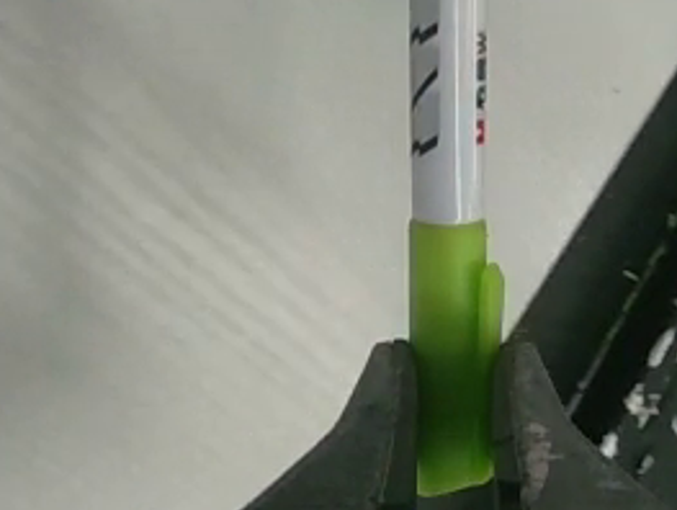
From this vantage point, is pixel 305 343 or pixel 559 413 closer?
pixel 559 413

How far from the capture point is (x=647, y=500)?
0.276 feet

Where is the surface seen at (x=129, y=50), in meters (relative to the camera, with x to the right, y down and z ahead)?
(-0.040, -0.040, 0.201)

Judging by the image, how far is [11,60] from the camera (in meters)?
0.190

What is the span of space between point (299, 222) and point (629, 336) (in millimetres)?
117

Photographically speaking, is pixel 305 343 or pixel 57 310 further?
pixel 305 343

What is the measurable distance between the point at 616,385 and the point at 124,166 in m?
0.154

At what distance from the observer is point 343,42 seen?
225 millimetres

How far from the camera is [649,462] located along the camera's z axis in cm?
28.4

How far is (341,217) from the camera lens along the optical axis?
22.8 cm

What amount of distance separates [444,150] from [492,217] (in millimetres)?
122

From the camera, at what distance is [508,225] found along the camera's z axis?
0.832 ft

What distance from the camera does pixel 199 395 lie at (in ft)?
0.703

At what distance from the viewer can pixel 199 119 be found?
0.209 metres

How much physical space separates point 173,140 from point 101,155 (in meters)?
0.015

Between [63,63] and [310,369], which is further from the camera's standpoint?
[310,369]

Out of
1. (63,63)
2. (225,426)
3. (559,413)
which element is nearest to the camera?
(559,413)

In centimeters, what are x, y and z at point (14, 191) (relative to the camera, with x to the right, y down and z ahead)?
(-5.9, -1.2, 19.3)

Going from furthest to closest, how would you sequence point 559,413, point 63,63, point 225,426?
point 225,426 → point 63,63 → point 559,413

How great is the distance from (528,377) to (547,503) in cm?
3.8

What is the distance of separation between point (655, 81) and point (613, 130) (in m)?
0.022

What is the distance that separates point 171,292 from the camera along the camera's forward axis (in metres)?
0.209

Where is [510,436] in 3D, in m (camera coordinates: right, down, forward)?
(0.018, 0.019, 0.104)
